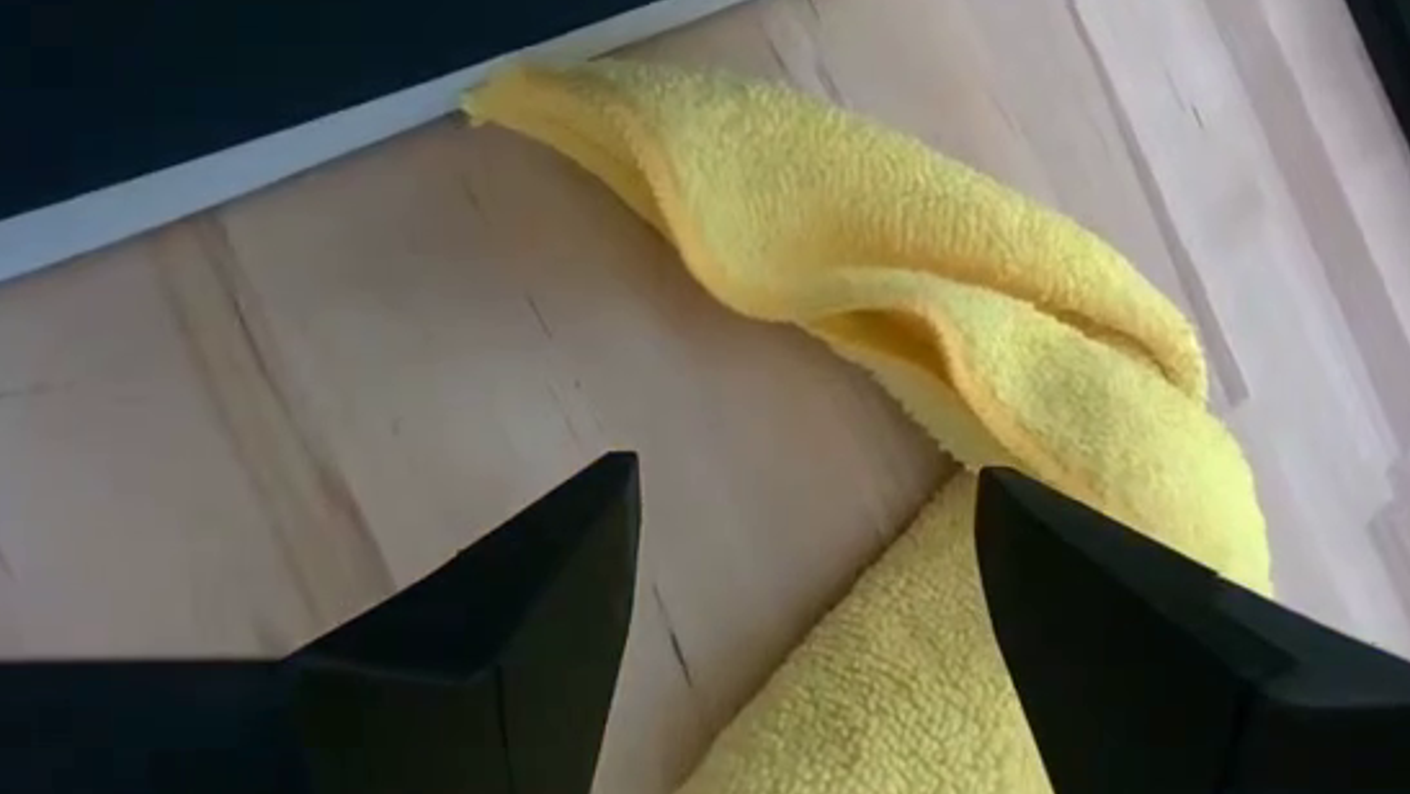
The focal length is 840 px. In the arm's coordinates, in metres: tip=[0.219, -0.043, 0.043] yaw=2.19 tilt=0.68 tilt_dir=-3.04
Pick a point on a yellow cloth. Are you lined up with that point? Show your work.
Yellow cloth: at (844, 233)
Where the gripper would land if lowered vertically: (672, 505)
Offset right in the image ≈ 0.027 m
Offset up in the image ≈ 0.052 m
Image right, in the arm's axes = (cos(yaw), sin(yaw)) = (cos(2.19), sin(2.19)) = (-0.580, 0.814)
Image up, in the arm's axes = (-sin(yaw), cos(yaw)) = (-0.814, -0.580)
Move = offset right × image right + offset up × image up = 0.027 × (-0.580, 0.814) + 0.052 × (-0.814, -0.580) = (-0.058, -0.008) m
Target = tip + move = (0.219, -0.043) + (-0.058, -0.008) = (0.161, -0.051) m
Length of the move = √((-0.058)² + (-0.008)²) = 0.059 m
Lined up (within 0.02 m)? 0.059 ≥ 0.02, so no
